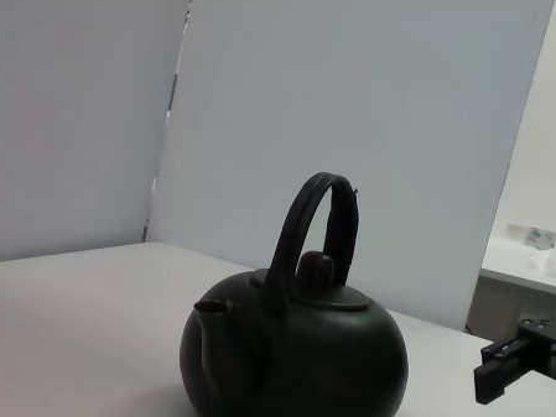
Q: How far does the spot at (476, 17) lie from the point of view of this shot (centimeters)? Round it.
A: Maybe 79cm.
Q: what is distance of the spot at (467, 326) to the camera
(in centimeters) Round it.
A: Around 83cm.
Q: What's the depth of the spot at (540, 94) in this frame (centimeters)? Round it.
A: Looks like 236cm.
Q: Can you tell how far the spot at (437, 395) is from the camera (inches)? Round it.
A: Roughly 22in from the viewpoint.
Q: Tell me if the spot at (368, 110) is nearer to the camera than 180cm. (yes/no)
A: yes
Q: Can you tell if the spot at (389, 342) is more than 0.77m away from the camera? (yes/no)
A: no
